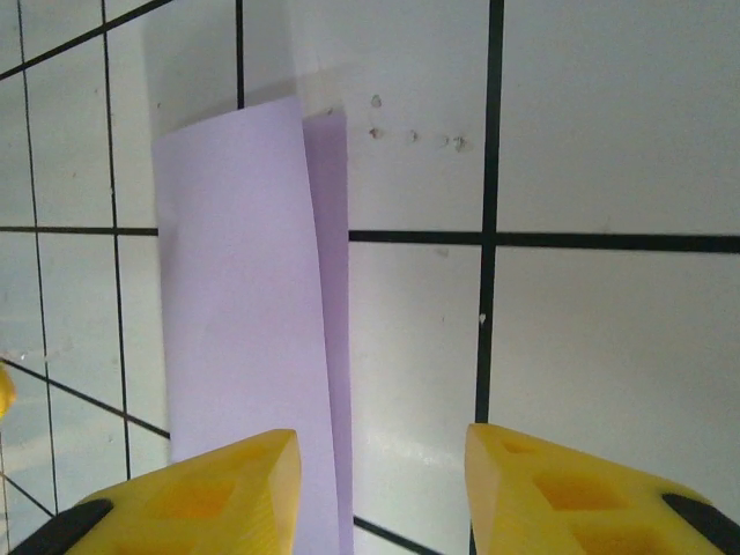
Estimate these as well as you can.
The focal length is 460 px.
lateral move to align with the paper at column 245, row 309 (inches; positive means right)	-2.1
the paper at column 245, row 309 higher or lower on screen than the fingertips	higher
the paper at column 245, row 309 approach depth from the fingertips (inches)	3.6
